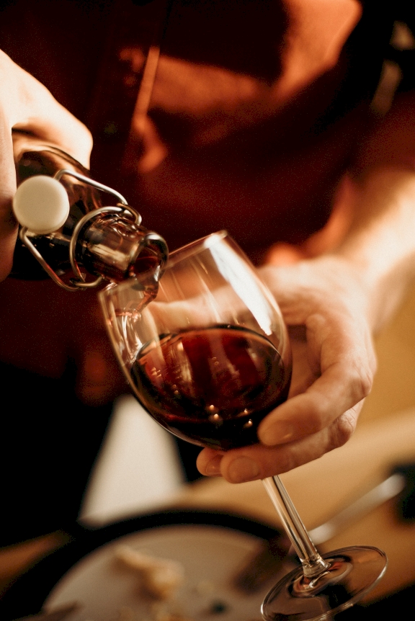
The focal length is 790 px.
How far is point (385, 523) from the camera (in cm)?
42.4
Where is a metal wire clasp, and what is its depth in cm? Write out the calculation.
Position in the image: (76, 230)
Opposite edges: (53, 279), (106, 186)
Span in the image = √((106 - 53)² + (279 - 186)²) = 107 px
True span ≈ 5.2 cm
Distance from the camera = focal length × true span / span in the image = 790 × 5.2 / 107 = 38.4 cm
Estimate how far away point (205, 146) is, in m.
0.52
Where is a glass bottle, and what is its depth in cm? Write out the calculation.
Position in the image: (79, 226)
Opposite edges: (13, 137), (155, 279)
Span in the image = √((155 - 13)² + (279 - 137)²) = 201 px
True span ≈ 9.7 cm
Distance from the camera = focal length × true span / span in the image = 790 × 9.7 / 201 = 38.1 cm
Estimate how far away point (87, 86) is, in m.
0.47
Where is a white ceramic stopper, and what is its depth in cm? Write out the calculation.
Position in the image: (41, 204)
Opposite edges: (33, 176), (49, 232)
Span in the image = √((49 - 33)² + (232 - 176)²) = 58 px
True span ≈ 2.5 cm
Distance from the camera = focal length × true span / span in the image = 790 × 2.5 / 58 = 34.1 cm
